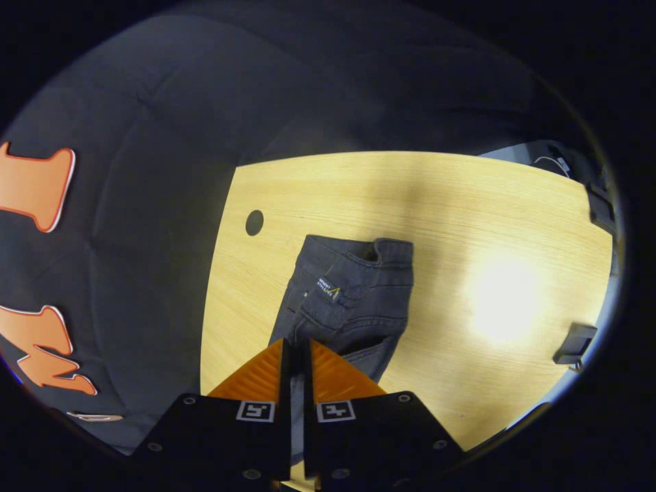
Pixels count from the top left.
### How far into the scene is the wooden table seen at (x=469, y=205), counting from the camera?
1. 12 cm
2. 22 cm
2

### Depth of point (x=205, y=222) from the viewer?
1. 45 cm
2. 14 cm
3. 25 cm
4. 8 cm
1

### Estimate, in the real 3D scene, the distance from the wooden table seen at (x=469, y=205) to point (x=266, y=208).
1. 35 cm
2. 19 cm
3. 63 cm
1

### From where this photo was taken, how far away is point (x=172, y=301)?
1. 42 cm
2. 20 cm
1

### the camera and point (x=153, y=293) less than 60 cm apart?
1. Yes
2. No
1

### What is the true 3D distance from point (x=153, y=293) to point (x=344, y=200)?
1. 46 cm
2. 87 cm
1

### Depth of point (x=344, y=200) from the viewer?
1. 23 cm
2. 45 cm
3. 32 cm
3

